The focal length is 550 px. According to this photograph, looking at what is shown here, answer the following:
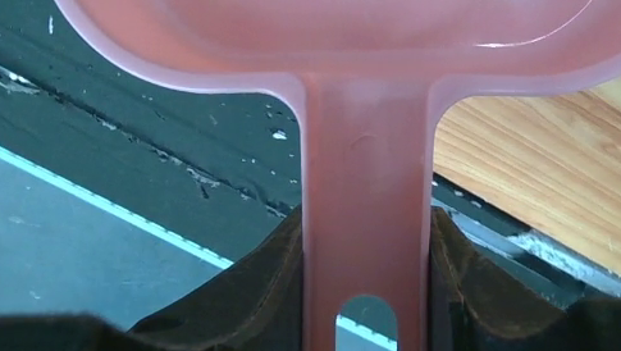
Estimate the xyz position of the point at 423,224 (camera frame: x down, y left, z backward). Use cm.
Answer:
(1.0, -2.3, -11.0)

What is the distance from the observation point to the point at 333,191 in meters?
0.112

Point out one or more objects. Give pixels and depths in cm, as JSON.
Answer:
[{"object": "dark rail", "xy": [86, 121], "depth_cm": 26.6}]

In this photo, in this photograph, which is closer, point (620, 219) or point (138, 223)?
point (620, 219)

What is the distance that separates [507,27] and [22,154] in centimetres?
25.8

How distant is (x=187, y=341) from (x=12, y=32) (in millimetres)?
228

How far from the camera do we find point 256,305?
0.282 ft

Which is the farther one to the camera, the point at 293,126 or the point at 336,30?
the point at 293,126

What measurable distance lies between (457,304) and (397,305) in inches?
1.16

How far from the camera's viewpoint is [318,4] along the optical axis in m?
0.133

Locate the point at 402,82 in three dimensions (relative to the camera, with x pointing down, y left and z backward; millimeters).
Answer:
(-18, -18, -106)

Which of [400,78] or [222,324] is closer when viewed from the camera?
[222,324]

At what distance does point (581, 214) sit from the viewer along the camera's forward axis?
22.8 cm

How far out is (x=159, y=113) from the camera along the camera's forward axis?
25.4 centimetres

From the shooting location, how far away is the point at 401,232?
111mm

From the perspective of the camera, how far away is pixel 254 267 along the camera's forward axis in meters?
0.103

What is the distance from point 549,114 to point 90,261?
0.917 ft

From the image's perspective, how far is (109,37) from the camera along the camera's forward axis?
11.4 centimetres
